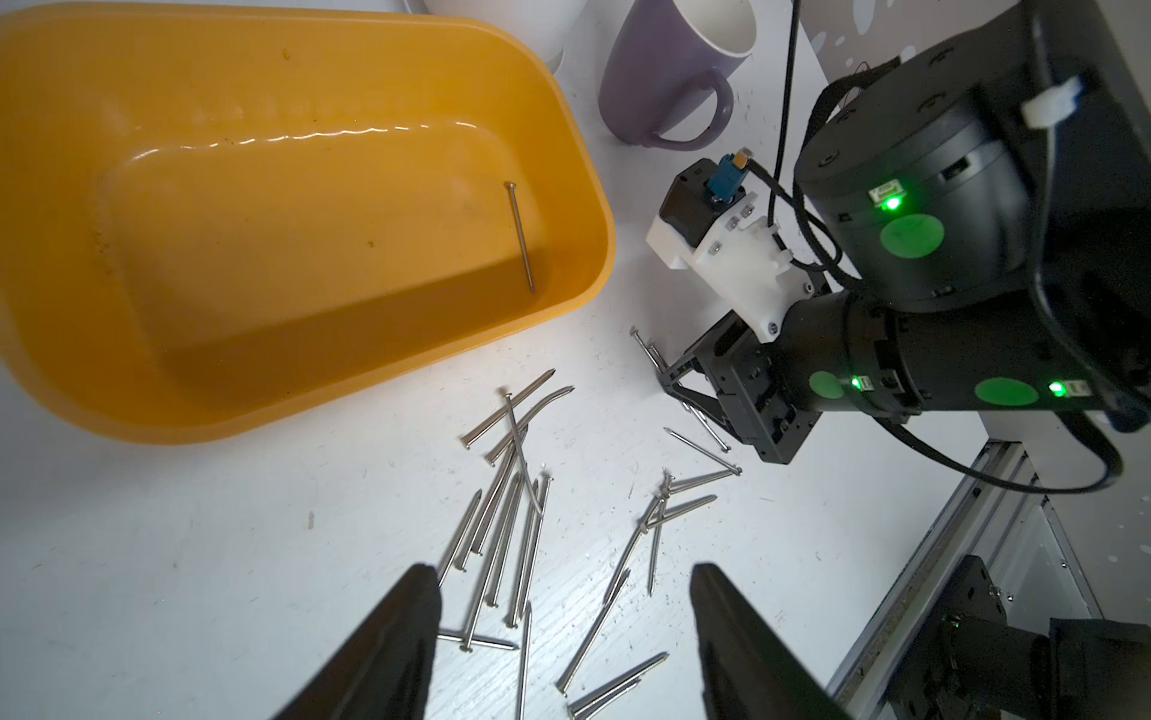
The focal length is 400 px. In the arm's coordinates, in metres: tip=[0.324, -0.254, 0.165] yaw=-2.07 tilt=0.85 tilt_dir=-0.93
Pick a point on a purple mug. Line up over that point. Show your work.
Purple mug: at (685, 43)
Spot straight below the gripper: (452, 520)
Offset right in the image ~ 0.105 m
Offset up in the image ~ 0.268 m
Image right, in the arm's axes = (cos(yaw), sin(yaw)) = (cos(-2.07), sin(-2.07)) = (-0.479, -0.878)
Image up, in the arm's axes = (-sin(yaw), cos(yaw)) = (0.878, -0.479)
Move = offset right * image right + offset up * image up = 0.105 * (-0.479, -0.878) + 0.268 * (0.878, -0.479) = (0.185, -0.221) m
Goal = tip + move = (0.324, -0.254) + (0.185, -0.221) = (0.509, -0.475) m
Distance to move = sqrt(0.185**2 + (-0.221)**2) = 0.288 m
Lined up before the move (within 0.02 m)? 0.288 >= 0.02, so no
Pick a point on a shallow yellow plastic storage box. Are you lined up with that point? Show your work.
Shallow yellow plastic storage box: at (258, 226)
Spot straight below the gripper: (452, 520)
Offset right in the image ~ -0.113 m
Offset up in the image ~ 0.141 m
Image right, in the arm's axes = (cos(yaw), sin(yaw)) = (cos(-2.07), sin(-2.07)) = (-0.479, -0.878)
Image up, in the arm's axes = (-sin(yaw), cos(yaw)) = (0.878, -0.479)
Move = offset right * image right + offset up * image up = -0.113 * (-0.479, -0.878) + 0.141 * (0.878, -0.479) = (0.178, 0.032) m
Goal = tip + move = (0.324, -0.254) + (0.178, 0.032) = (0.502, -0.222) m
Distance to move = sqrt(0.178**2 + 0.032**2) = 0.181 m
Lined up (within 0.02 m)? 0.181 >= 0.02, so no
